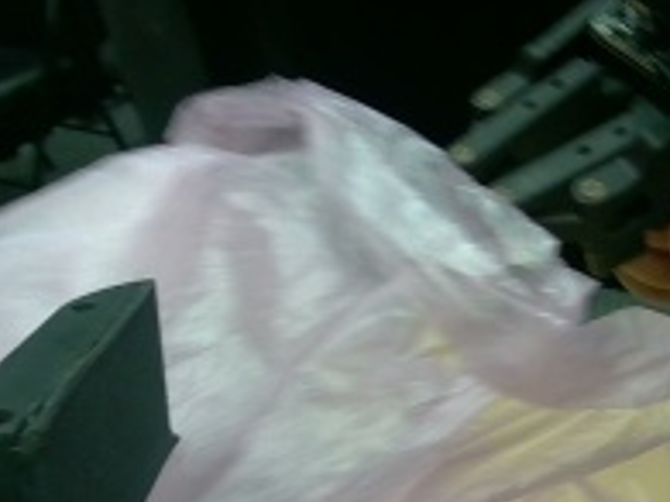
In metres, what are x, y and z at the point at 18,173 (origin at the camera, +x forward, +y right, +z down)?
(2.221, -0.909, -0.218)

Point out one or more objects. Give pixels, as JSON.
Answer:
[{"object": "crumpled film", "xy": [400, 472]}]

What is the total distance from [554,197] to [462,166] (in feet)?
0.104

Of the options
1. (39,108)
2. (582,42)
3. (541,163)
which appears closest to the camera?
(541,163)

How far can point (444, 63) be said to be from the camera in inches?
48.62

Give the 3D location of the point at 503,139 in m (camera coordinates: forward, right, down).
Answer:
(0.211, 0.047, -0.031)

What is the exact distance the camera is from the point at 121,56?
1513mm

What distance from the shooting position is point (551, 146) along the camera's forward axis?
21.4 cm

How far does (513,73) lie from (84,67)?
1.877 m

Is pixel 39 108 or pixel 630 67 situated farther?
pixel 39 108

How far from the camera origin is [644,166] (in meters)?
0.182

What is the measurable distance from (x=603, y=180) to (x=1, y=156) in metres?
2.277

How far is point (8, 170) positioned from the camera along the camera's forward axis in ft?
7.279

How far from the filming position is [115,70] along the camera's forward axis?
192.6 cm

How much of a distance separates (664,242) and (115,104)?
1.990m

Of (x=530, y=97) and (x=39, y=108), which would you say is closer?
(x=530, y=97)

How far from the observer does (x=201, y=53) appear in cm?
146.7

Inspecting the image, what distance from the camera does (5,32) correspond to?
203.9 cm
